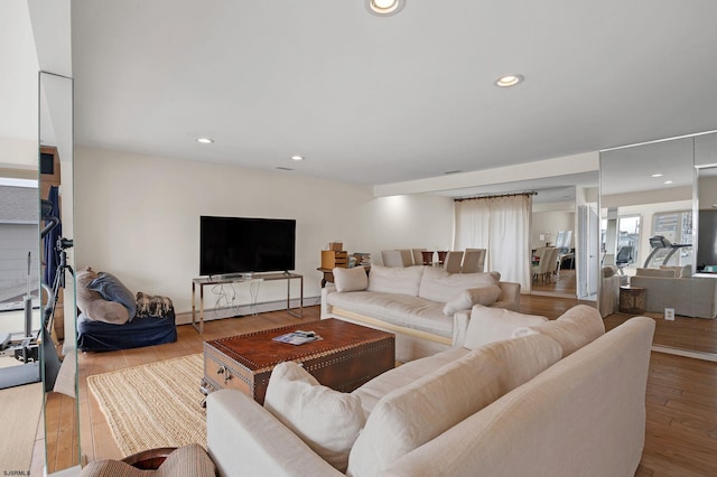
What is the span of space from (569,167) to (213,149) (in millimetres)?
4437

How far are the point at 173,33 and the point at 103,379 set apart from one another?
2822mm

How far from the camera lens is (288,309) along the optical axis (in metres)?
5.52

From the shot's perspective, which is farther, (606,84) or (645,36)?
(606,84)

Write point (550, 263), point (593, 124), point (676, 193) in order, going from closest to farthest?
point (593, 124), point (676, 193), point (550, 263)

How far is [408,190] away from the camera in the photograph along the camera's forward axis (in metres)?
6.38

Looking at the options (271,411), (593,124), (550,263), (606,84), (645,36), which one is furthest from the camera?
(550,263)

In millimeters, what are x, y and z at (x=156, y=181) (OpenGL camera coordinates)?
(-2656, 743, -4422)

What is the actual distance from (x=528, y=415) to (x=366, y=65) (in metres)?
1.95

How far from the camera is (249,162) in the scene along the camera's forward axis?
15.7 ft

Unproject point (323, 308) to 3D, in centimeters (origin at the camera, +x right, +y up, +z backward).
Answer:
(-48, -95, -456)

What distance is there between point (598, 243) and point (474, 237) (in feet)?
13.8

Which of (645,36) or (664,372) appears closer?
(645,36)

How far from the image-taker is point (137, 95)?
250 centimetres

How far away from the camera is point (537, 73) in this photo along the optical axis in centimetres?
213

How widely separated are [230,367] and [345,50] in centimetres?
207

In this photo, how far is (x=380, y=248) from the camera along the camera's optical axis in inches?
285

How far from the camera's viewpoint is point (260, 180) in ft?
17.6

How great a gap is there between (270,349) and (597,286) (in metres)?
4.06

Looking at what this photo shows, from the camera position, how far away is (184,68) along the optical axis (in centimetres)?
209

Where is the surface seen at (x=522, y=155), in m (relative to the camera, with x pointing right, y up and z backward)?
(2.05, 1.04, -4.21)

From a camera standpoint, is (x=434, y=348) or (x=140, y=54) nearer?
(x=140, y=54)

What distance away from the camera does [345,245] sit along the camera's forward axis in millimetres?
6586
